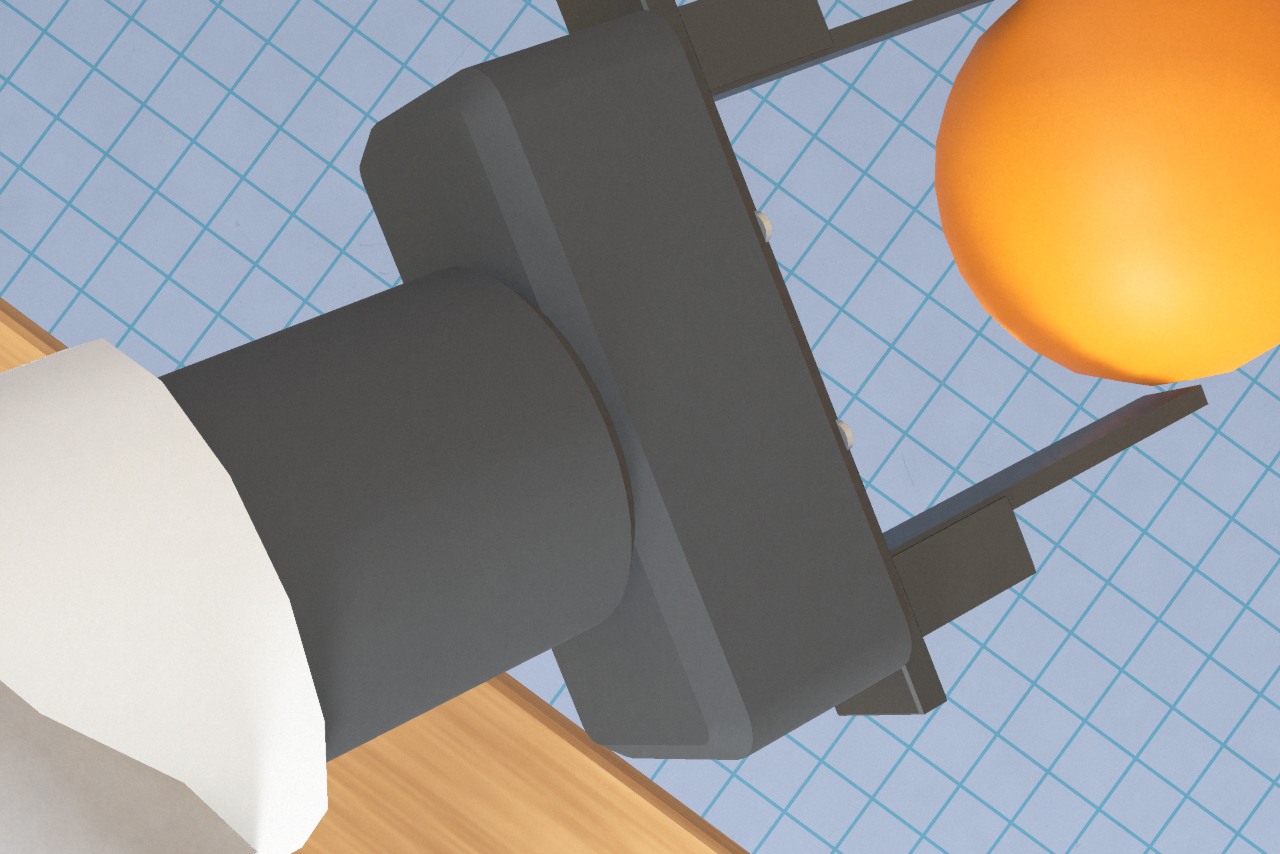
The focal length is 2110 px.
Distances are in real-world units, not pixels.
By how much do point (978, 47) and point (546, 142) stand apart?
0.11 meters

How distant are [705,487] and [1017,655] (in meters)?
1.18

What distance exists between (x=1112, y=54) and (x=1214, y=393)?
114.8cm

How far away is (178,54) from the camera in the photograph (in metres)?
1.46

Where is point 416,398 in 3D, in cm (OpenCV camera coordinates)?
(-2.9, -0.4, 27.8)

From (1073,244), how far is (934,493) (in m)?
1.11

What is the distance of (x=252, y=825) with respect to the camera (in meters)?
0.26

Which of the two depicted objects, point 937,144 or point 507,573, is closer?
point 507,573

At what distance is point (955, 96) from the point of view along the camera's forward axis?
37.4cm

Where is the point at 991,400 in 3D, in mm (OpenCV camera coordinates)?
(241, -18, 1450)

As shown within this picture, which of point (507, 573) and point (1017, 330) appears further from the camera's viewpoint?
point (1017, 330)

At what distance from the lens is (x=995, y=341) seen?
1.45 m

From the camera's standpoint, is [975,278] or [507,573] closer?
[507,573]

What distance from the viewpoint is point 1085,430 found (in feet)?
1.23

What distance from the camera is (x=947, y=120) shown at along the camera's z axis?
1.225 feet

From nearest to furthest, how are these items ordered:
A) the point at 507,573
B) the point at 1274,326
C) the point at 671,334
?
the point at 507,573, the point at 671,334, the point at 1274,326

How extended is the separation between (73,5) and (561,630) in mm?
1265

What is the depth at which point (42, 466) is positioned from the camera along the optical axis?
9.82 inches

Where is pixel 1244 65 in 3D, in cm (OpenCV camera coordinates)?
(9.9, -5.9, 34.6)

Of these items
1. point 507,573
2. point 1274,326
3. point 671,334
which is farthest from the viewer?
point 1274,326

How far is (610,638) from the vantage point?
1.037ft

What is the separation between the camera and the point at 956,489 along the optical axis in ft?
4.75

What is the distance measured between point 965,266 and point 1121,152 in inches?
1.63
